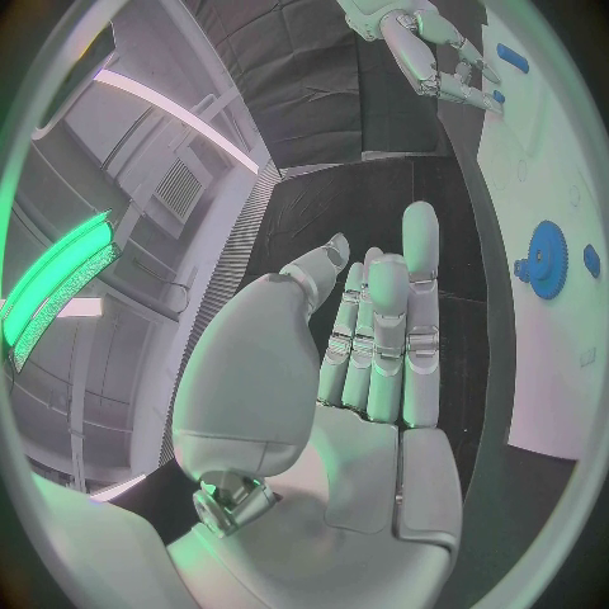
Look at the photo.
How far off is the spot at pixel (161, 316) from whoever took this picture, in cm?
115.6
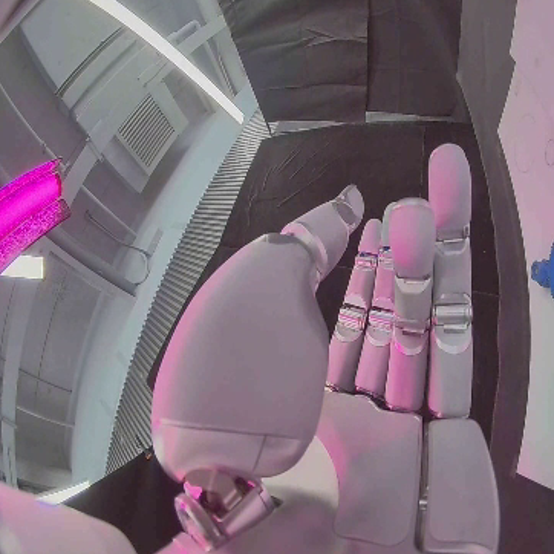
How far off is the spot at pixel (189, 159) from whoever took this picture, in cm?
179.1
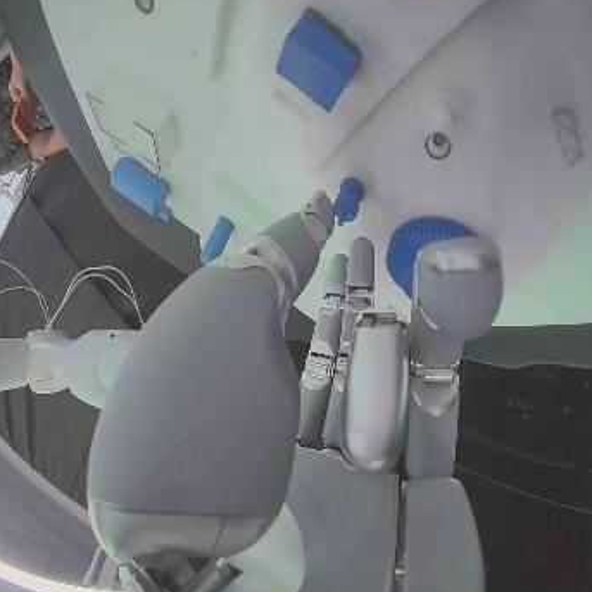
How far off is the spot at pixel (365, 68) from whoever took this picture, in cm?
6.7
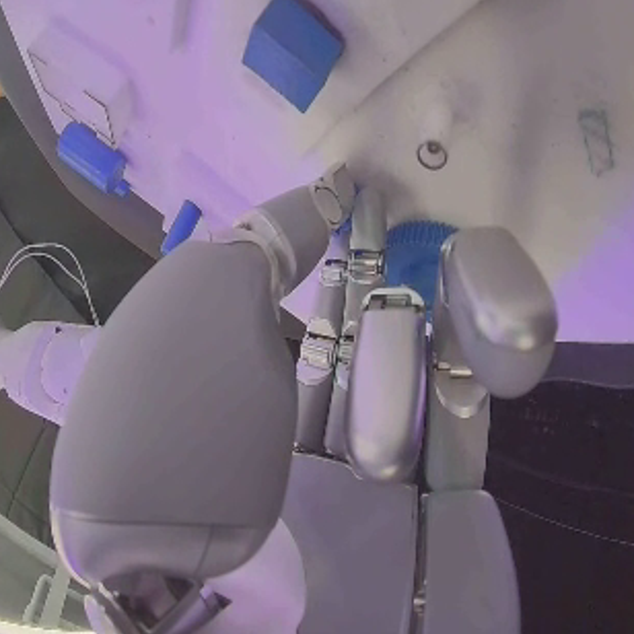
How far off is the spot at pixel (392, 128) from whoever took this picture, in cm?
8.9
